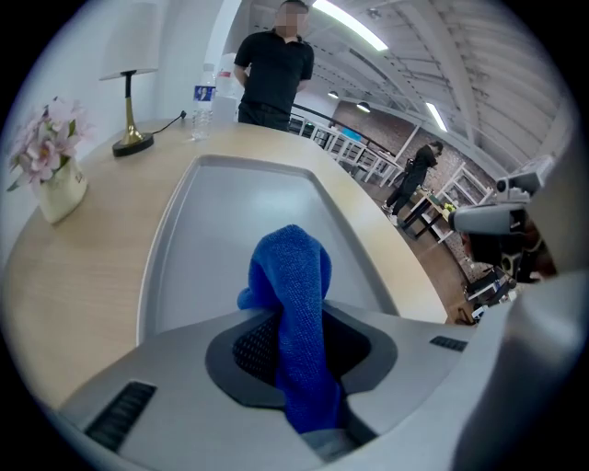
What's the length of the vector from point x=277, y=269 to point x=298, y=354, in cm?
About 6 cm.
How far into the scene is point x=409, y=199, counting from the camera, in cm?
About 203 cm.
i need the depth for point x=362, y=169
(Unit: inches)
About 117 in.
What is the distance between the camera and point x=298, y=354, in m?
About 0.07 m.
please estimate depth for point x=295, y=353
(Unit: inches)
About 3 in.
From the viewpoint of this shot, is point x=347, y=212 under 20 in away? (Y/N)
Y.
